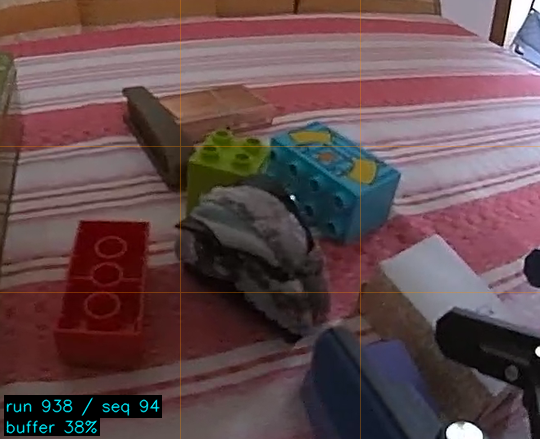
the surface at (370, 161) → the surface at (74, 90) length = 23.1 cm
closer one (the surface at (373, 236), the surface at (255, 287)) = the surface at (255, 287)
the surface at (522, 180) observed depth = 33.3 cm
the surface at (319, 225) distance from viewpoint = 25.6 cm
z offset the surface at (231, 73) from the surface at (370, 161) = 14.8 cm
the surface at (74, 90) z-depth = 35.2 cm
